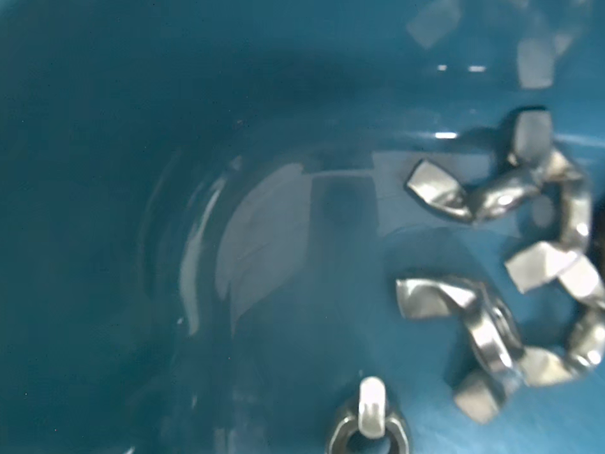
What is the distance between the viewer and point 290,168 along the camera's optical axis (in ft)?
0.345

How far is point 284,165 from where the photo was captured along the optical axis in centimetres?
10.5

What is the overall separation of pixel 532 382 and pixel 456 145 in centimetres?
5.9

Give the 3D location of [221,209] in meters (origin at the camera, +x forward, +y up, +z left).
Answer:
(0.106, 0.004, 0.018)

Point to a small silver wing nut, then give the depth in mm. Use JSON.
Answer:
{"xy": [367, 438], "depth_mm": 106}

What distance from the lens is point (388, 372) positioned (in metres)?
0.106

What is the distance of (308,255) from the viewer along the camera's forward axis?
0.107 m

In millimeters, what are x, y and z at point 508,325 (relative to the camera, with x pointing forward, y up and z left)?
(100, -23, -52)

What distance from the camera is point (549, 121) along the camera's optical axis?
0.300 feet

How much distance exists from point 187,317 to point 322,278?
33mm

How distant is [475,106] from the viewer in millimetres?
94

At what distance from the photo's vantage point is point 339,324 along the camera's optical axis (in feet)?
0.352

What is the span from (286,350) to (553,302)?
0.069 meters

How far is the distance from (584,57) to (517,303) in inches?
2.21

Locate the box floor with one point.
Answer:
(29,72)

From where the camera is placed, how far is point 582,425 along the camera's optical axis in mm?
102
